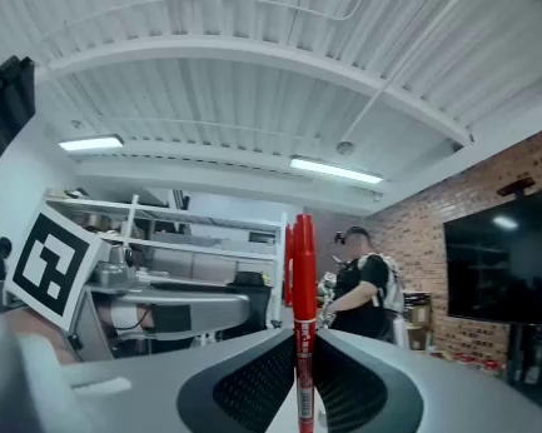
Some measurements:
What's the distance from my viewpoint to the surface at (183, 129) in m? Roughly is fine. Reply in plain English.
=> 2.3 metres.
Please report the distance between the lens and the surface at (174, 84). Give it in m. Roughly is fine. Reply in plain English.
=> Around 1.6 metres.
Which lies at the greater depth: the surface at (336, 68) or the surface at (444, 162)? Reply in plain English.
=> The surface at (444, 162) sits farther back.
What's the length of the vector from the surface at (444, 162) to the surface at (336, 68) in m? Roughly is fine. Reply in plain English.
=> 2.2 metres
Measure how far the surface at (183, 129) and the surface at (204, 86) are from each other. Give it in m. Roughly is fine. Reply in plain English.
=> About 0.6 metres apart.
